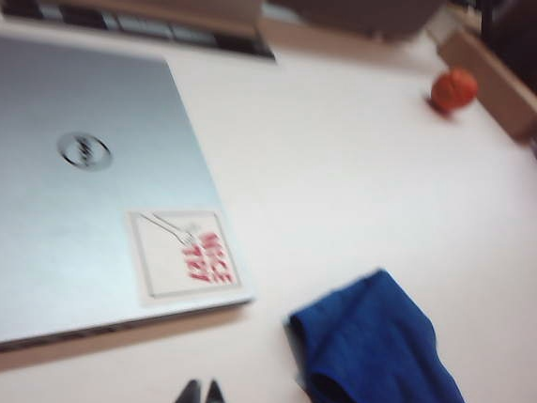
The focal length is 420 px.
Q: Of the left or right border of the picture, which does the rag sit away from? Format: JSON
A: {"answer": "left"}
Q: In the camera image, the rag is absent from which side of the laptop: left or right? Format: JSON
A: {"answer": "left"}
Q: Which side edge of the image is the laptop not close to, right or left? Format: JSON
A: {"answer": "right"}
